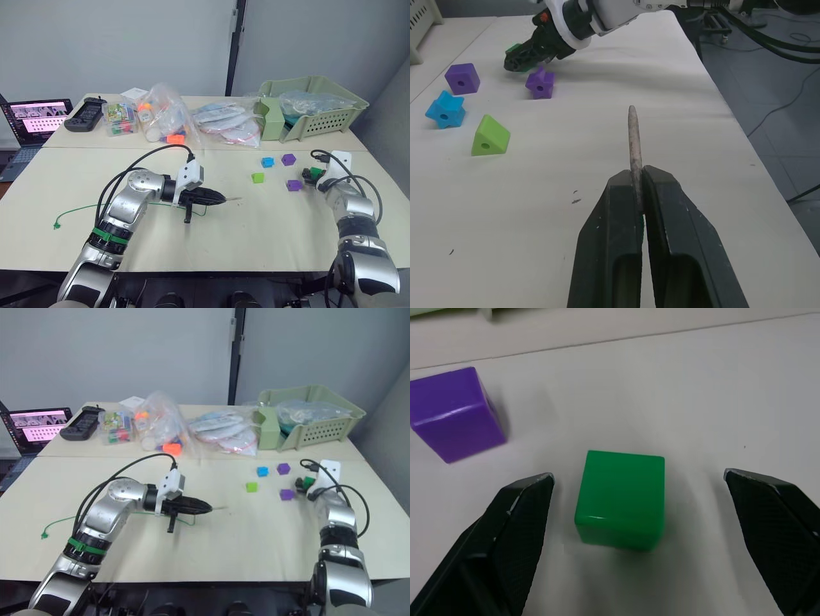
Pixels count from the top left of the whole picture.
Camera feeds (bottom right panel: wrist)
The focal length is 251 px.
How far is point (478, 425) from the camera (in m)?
0.111
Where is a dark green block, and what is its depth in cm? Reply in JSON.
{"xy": [620, 499], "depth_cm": 8.2}
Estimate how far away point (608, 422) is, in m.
0.133
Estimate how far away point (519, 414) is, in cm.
13.4
